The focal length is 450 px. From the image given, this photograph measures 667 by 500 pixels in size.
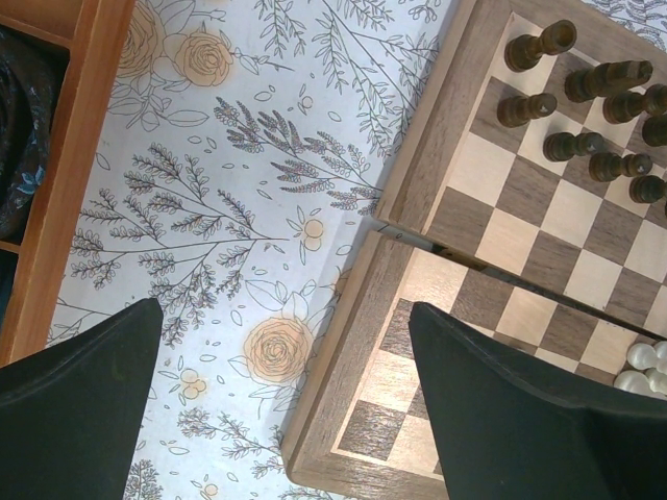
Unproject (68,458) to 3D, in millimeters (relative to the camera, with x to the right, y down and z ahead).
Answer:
(-52, 41, 82)

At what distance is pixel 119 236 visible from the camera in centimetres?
22.2

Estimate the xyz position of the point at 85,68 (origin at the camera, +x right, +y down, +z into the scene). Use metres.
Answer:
(-0.097, -0.071, 0.167)

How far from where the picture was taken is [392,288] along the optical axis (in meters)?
0.236

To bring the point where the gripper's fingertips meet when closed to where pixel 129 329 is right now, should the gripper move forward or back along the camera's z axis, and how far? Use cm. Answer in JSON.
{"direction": "back", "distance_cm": 3.4}

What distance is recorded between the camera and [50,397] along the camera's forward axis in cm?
7.6

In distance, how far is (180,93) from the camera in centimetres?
22.1

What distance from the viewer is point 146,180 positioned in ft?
0.729

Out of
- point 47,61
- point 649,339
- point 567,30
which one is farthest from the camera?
point 649,339

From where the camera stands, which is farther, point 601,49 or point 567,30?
point 601,49

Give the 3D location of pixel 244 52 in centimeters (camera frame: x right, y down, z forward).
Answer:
(-4.6, -10.1, 22.6)

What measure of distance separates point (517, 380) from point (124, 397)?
0.304ft

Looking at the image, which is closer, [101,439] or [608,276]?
[101,439]

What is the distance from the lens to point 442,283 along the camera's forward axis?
9.58 inches

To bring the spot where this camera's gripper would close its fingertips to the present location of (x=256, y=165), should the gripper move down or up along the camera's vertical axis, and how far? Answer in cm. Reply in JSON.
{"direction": "up", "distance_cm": 6.5}

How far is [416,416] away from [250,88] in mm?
199

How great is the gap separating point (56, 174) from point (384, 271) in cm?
15.6

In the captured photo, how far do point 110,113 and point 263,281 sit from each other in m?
0.116

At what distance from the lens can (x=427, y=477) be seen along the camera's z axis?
0.858ft

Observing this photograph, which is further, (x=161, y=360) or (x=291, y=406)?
(x=291, y=406)

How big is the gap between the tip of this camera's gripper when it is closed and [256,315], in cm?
10.4

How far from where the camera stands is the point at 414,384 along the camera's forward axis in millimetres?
249

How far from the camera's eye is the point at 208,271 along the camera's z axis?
23.7 centimetres

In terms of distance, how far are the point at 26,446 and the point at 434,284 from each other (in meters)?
0.202

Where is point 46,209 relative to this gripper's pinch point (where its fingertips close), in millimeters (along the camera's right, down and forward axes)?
(-98, -36, 19)

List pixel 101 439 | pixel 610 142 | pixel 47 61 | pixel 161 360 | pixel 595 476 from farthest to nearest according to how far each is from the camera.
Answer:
pixel 610 142 > pixel 161 360 > pixel 47 61 > pixel 101 439 > pixel 595 476

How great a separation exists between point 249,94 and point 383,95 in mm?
73
